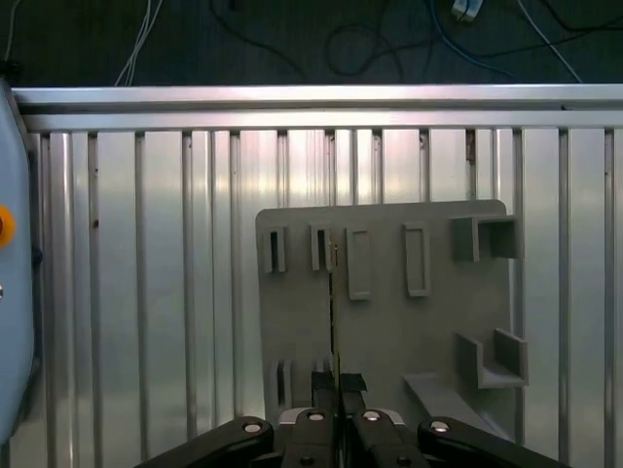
Looking through the camera, the point at (114, 178) is about 32.1 cm away.
The z-distance from the camera to the point at (325, 98) is 32.0 cm.
In this image, the depth of the point at (174, 17) is roughly 114.9 cm.
